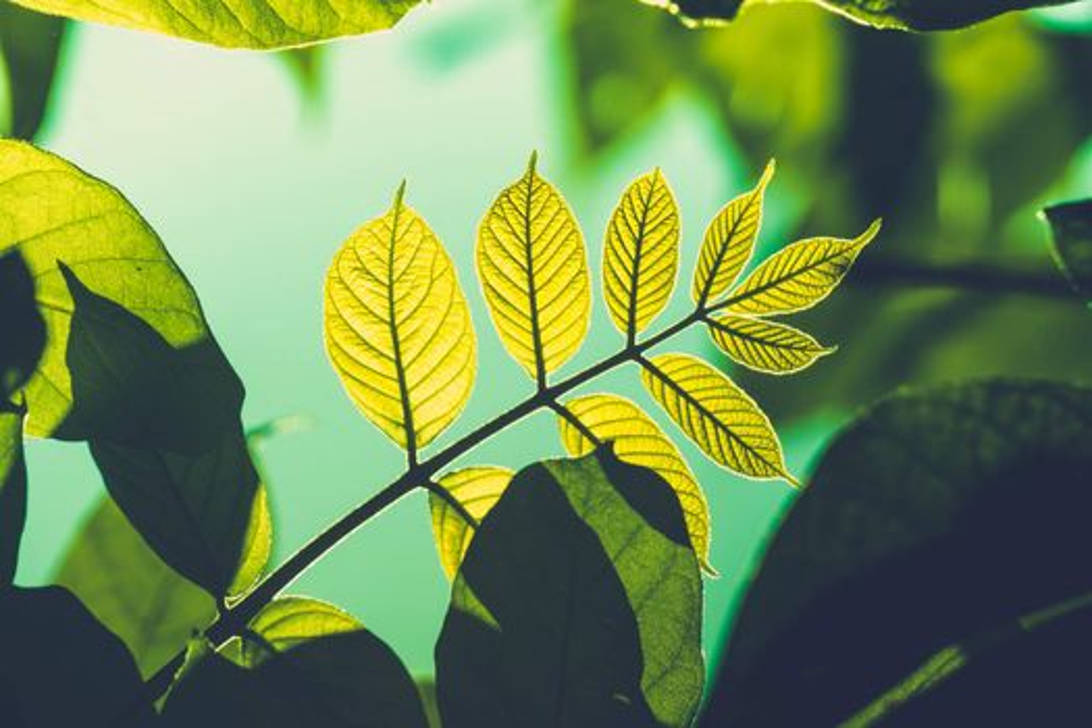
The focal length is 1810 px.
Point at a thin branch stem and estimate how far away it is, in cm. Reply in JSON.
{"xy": [396, 494], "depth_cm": 35.1}
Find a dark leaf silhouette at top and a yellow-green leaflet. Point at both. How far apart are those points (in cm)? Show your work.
Dark leaf silhouette at top: pixel (169, 442), depth ≈ 34.0 cm
Yellow-green leaflet: pixel (400, 327), depth ≈ 36.2 cm
Gap in the image plane ≈ 4.7 cm
Depth gap = 36.2 − 34.0 = 2.2 cm
Straight-line distance = √(gap in the image plane² + depth gap²) = √(4.7² + 2.2²) = 5.2 cm
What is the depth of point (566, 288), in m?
0.363
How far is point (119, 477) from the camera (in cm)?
35.5
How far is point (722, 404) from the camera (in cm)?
36.2
